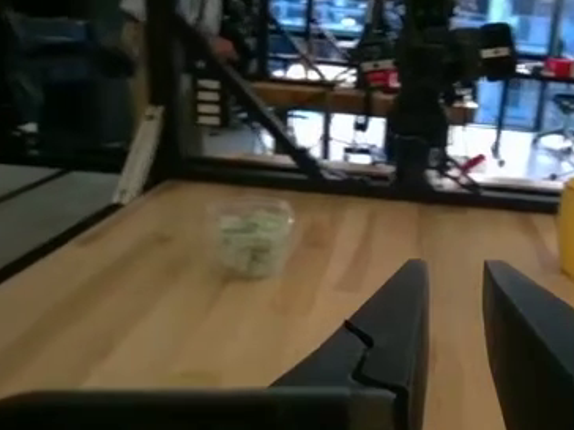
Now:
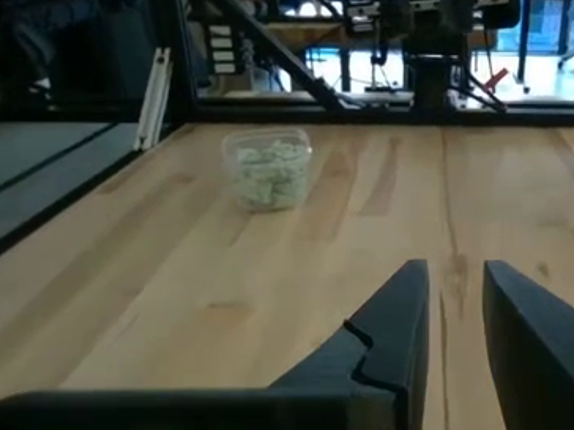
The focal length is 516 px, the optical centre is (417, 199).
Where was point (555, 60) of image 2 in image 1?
[530, 136]
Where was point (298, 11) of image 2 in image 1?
[286, 73]
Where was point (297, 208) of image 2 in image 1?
[274, 278]
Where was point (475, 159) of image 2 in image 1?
[449, 240]
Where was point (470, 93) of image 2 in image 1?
[447, 174]
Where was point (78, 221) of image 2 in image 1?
[50, 275]
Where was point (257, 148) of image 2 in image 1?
[240, 217]
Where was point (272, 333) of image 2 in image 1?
hidden
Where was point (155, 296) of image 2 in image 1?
[124, 363]
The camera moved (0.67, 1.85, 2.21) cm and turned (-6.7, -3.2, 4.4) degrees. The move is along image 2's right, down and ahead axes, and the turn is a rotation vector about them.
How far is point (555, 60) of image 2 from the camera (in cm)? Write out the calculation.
In image 1: (530, 136)
Lens distortion: small
Without the rotation = (530, 136) rotated by (6.7, 3.2, -4.4) degrees = (556, 62)
Parallax in y = 62 - 60 = 2 px, too small to triangulate
Depth ≈ 425.6 cm
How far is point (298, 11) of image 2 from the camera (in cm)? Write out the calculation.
In image 1: (286, 73)
Lens distortion: small
Without the rotation = (286, 73) rotated by (6.7, 3.2, -4.4) degrees = (300, 19)
Parallax in y = 19 - 11 = 8 px, too small to triangulate
Depth ≈ 179.5 cm
